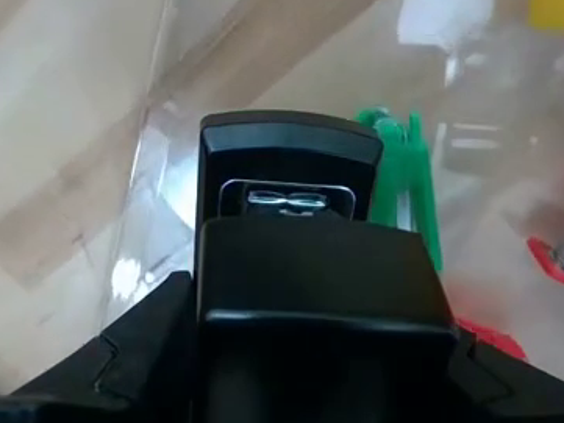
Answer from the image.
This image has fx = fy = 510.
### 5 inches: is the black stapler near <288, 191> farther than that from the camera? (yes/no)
No

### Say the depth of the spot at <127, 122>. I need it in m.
About 0.135 metres

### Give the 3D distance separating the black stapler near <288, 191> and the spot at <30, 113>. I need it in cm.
About 8.8 centimetres

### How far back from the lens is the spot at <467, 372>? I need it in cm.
About 6.8 centimetres

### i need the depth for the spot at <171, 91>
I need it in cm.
About 13.1 centimetres

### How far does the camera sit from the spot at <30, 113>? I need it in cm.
About 13.5 centimetres

